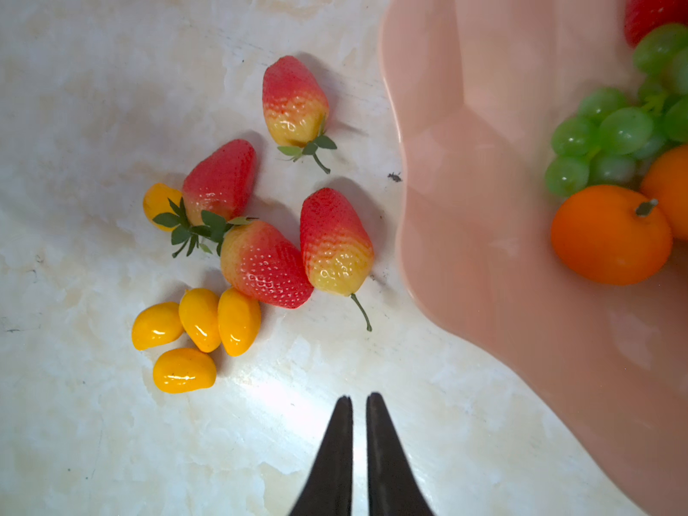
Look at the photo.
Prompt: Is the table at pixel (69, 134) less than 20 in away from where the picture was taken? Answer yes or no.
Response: yes

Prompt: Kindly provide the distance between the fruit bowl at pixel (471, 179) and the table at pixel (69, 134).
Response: roughly 12.8 in

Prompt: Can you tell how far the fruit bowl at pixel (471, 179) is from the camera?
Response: roughly 5.6 in

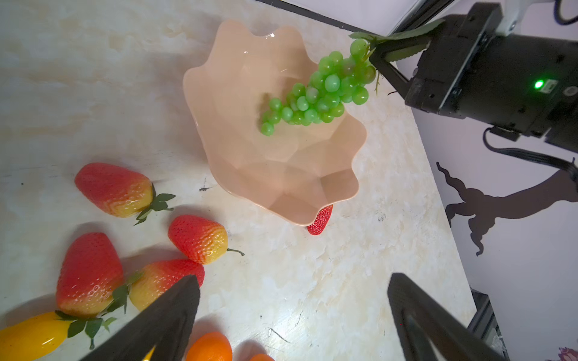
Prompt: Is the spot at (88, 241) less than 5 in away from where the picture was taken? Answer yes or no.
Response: no

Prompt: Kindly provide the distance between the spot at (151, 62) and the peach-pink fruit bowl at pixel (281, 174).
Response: roughly 8.0 in

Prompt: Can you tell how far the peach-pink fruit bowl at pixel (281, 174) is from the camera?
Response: roughly 11.3 in

